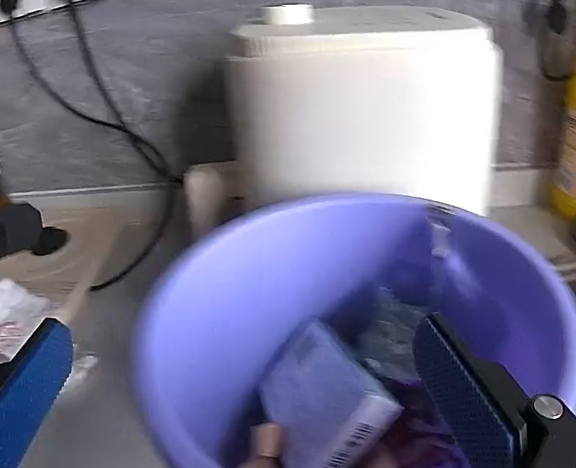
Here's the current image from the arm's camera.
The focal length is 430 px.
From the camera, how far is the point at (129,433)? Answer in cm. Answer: Roughly 30.2cm.
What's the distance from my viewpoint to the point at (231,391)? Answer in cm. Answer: Roughly 25.5cm.
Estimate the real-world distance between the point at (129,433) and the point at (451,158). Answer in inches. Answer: Roughly 12.3in.
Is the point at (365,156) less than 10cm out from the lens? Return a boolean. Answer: False
